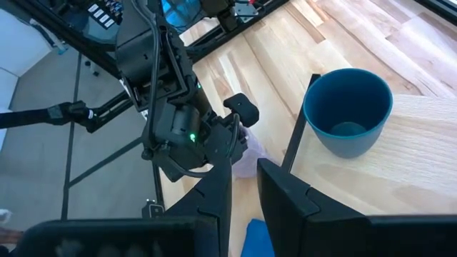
<question>Would moving the gripper 0.27 metres in its pointing direction leave it still before the small dark blue cup? Reply YES or NO.</question>
<answer>NO</answer>
